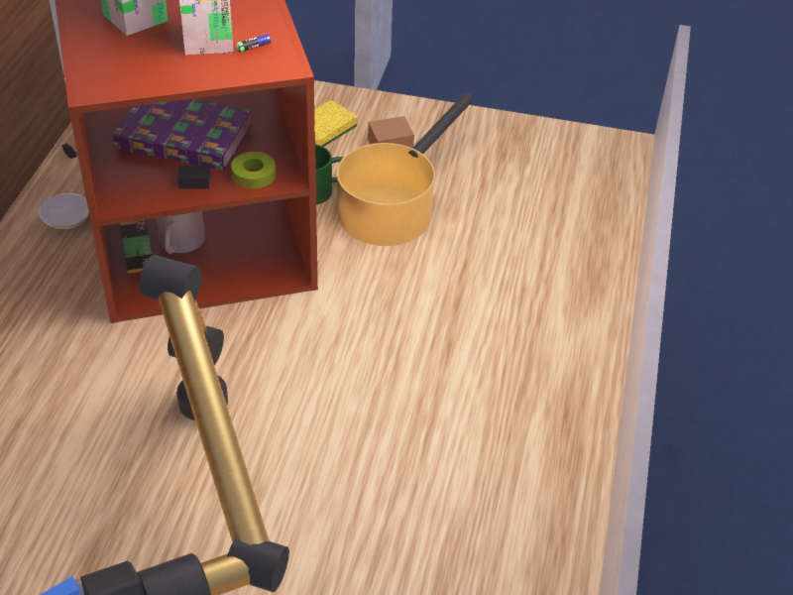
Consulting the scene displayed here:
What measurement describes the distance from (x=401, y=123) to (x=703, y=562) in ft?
3.71

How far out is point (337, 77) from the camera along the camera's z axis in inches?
148.27

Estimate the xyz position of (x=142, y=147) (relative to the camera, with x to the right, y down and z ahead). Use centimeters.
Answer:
(-39.8, -23.5, 187.5)

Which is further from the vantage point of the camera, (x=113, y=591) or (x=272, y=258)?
(x=272, y=258)

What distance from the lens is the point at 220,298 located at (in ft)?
6.40

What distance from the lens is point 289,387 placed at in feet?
6.02

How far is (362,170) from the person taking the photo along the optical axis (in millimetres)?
2145

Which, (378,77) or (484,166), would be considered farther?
(378,77)

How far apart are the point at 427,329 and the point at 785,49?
2541 millimetres

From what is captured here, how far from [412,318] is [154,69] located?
22.55 inches

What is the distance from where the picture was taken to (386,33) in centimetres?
370.8

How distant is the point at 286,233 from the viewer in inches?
81.44

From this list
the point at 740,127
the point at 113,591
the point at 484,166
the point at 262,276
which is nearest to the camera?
the point at 113,591

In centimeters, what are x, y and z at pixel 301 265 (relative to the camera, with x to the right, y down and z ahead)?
(-15.9, -5.4, 201.3)

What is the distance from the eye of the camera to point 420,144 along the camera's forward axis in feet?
6.95

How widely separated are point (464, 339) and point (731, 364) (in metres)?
1.26

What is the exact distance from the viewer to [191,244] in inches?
79.51

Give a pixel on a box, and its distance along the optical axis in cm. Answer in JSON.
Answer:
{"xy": [391, 132], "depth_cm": 223.0}
